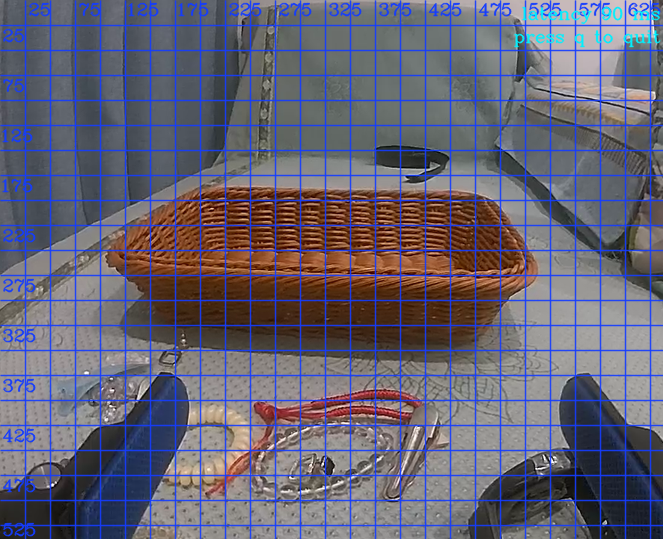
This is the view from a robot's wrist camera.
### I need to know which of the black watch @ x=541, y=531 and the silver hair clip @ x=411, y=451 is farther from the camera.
the silver hair clip

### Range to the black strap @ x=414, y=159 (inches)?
41.6 in

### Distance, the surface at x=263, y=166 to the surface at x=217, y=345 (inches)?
31.2 in

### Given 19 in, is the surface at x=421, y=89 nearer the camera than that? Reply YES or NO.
NO

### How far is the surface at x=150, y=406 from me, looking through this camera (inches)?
3.7 in

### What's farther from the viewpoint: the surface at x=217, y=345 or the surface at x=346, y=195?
the surface at x=346, y=195

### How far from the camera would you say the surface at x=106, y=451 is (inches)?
3.0 in

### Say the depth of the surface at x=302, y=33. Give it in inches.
45.6 in

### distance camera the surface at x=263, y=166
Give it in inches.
40.8 in

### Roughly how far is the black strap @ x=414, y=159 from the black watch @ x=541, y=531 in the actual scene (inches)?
38.6 in

